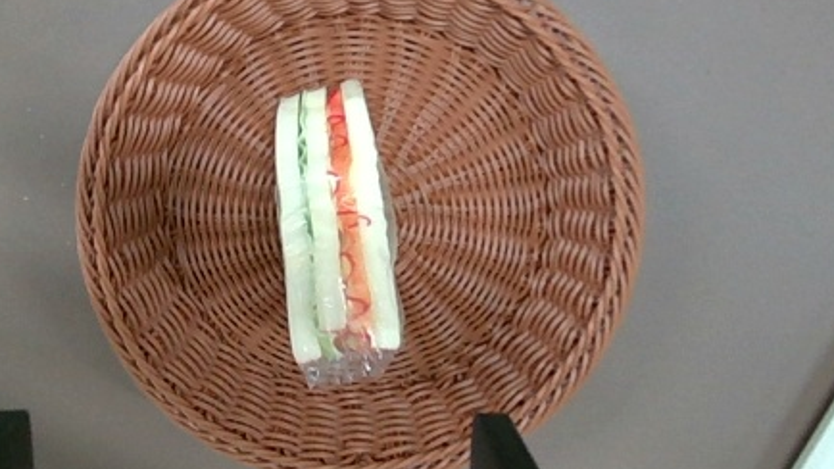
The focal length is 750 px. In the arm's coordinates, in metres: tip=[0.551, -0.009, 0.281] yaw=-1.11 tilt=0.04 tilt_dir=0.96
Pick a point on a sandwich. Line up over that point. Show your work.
Sandwich: pixel (341, 223)
Going straight down, the gripper lands at: (292, 248)
Gap right in the image ≈ 0.022 m
Gap up in the image ≈ 0.010 m
Image right, in the arm's axes = (cos(yaw), sin(yaw)) = (cos(-1.11), sin(-1.11)) = (0.445, -0.896)
Image up, in the arm's axes = (-sin(yaw), cos(yaw)) = (0.896, 0.445)
Move = gap right × image right + gap up × image up = 0.022 × (0.445, -0.896) + 0.010 × (0.896, 0.445) = (0.019, -0.015) m
Goal = tip + move = (0.551, -0.009) + (0.019, -0.015) = (0.570, -0.024) m
Distance to move = √(0.019² + (-0.015)²) = 0.024 m
Lined up before the move (within 0.02 m)? 0.024 ≥ 0.02, so no
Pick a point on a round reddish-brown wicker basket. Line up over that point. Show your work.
Round reddish-brown wicker basket: pixel (173, 289)
Going straight down, the gripper lands at: (292, 248)
Gap right in the image ≈ -0.073 m
Gap up in the image ≈ -0.042 m
Image right, in the arm's axes = (cos(yaw), sin(yaw)) = (cos(-1.11), sin(-1.11)) = (0.445, -0.896)
Image up, in the arm's axes = (-sin(yaw), cos(yaw)) = (0.896, 0.445)
Move = gap right × image right + gap up × image up = -0.073 × (0.445, -0.896) + (-0.042) × (0.896, 0.445) = (-0.070, 0.047) m
Goal = tip + move = (0.551, -0.009) + (-0.070, 0.047) = (0.481, 0.038) m
Distance to move = √((-0.070)² + 0.047²) = 0.084 m
Lined up before the move (within 0.02 m)? 0.084 ≥ 0.02, so no
